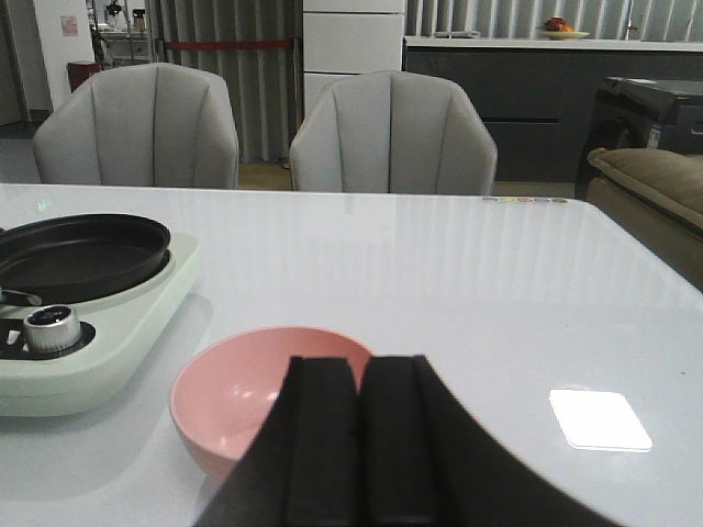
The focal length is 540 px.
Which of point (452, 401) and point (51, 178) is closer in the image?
point (452, 401)

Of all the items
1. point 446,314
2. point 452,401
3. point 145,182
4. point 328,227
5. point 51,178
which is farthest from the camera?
point 145,182

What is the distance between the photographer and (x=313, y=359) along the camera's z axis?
0.354 ft

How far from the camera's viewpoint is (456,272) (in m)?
0.63

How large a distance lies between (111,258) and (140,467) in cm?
22.5

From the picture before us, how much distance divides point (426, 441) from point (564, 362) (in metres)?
0.42

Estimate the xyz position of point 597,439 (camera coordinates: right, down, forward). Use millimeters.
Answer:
(175, 133, 383)

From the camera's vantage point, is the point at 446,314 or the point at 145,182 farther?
the point at 145,182

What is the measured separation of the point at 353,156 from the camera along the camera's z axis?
1.33 meters

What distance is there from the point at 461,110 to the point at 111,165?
876 millimetres

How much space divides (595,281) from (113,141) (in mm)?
1186

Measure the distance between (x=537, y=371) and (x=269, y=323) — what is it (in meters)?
0.24

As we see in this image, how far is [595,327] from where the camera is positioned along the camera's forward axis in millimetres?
523

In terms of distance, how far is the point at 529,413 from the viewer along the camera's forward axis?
408 mm

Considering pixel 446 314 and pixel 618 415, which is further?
pixel 446 314

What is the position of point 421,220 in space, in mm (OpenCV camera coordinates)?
(107, -45, 795)

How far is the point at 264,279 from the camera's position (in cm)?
60.4

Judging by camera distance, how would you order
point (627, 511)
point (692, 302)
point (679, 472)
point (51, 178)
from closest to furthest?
1. point (627, 511)
2. point (679, 472)
3. point (692, 302)
4. point (51, 178)

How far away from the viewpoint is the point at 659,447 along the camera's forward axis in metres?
0.38

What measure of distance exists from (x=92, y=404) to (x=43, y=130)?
44.33 inches

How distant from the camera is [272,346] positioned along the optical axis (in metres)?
0.39

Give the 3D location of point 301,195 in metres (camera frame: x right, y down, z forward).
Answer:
(-0.076, -0.090, 0.884)

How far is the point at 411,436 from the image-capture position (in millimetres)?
90
